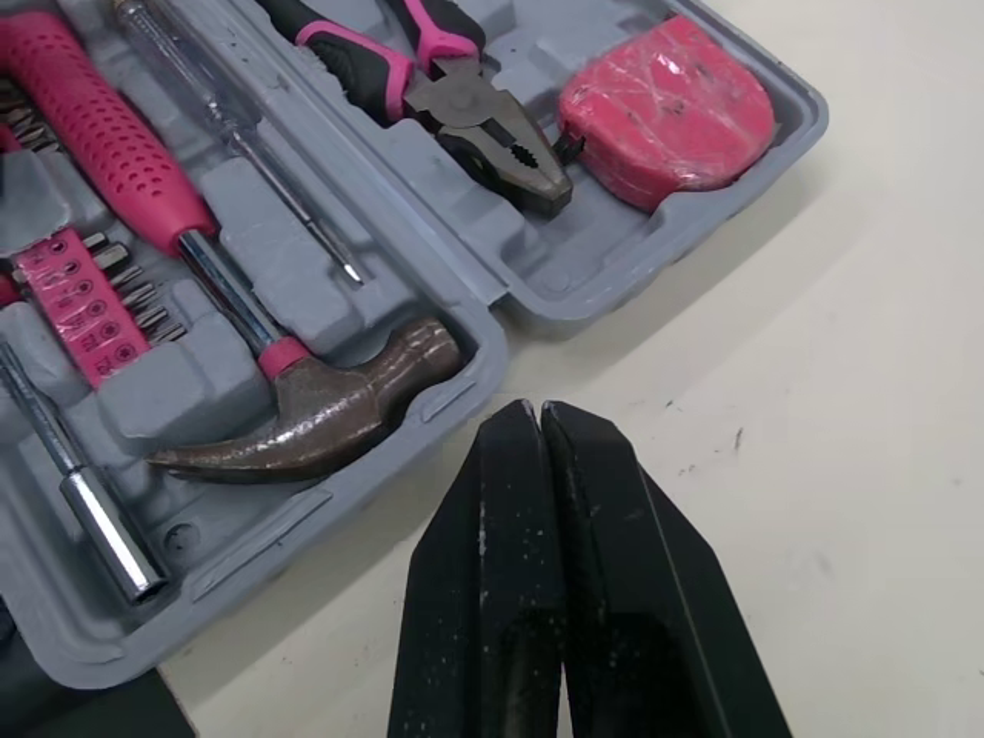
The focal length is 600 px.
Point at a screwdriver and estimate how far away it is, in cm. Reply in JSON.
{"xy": [226, 119], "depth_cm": 17.6}
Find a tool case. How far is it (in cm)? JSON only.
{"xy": [449, 252], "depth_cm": 15.6}
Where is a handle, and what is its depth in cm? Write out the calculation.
Location: (139, 177)
Endpoints: (73, 154), (128, 108)
Size in pixels = √((128 - 73)² + (154 - 108)²) = 72 px
Actual size ≈ 2.1 cm
Depth = focal length × actual size / size in pixels = 600 × 2.1 / 72 = 17.5 cm
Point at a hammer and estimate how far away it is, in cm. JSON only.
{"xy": [335, 414], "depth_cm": 13.9}
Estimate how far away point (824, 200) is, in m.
0.195
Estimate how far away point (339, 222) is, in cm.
16.1
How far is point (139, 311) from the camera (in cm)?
15.6
